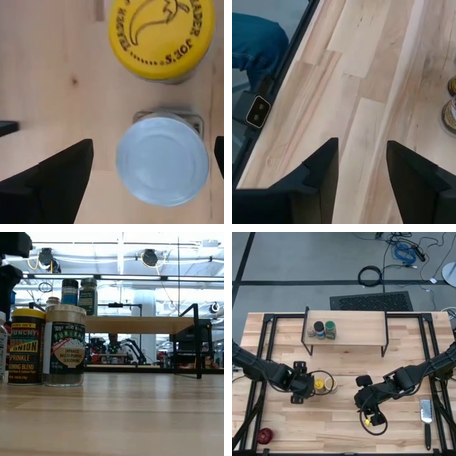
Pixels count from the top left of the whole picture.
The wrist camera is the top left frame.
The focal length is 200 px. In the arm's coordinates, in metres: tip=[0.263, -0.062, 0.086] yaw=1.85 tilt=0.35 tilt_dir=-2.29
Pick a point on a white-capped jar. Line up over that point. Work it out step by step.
White-capped jar: pixel (163, 158)
Spot straight below the gripper: (155, 149)
Gap right in the picture: about 0.005 m
Gap up in the picture: about -0.001 m
Picture right, in the arm's axes = (cos(yaw), sin(yaw)) = (cos(1.85), sin(1.85)) = (-0.276, 0.961)
Picture up, in the arm's axes = (-sin(yaw), cos(yaw)) = (-0.961, -0.276)
Move = gap right * picture right + gap up * picture up = 0.005 * (-0.276, 0.961) + (-0.001) * (-0.961, -0.276) = (0.000, 0.005) m
Goal = tip + move = (0.263, -0.062) + (0.000, 0.005) = (0.263, -0.057) m
Distance to move = sqrt(0.000^2 + 0.005^2) = 0.005 m
Lined up already (within 0.02 m)? 0.005 < 0.02, so yes
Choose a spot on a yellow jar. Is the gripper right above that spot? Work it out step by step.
Yellow jar: pixel (161, 37)
Spot straight below the gripper: (155, 149)
Gap right in the picture: about 0.005 m
Gap up in the picture: about 0.053 m
Picture right, in the arm's axes = (cos(yaw), sin(yaw)) = (cos(1.85), sin(1.85)) = (-0.276, 0.961)
Picture up, in the arm's axes = (-sin(yaw), cos(yaw)) = (-0.961, -0.276)
Move = gap right * picture right + gap up * picture up = 0.005 * (-0.276, 0.961) + 0.053 * (-0.961, -0.276) = (-0.052, -0.010) m
Goal = tip + move = (0.263, -0.062) + (-0.052, -0.010) = (0.211, -0.072) m
Distance to move = sqrt((-0.052)^2 + (-0.010)^2) = 0.053 m
Lined up (within 0.02 m)? 0.053 >= 0.02, so no
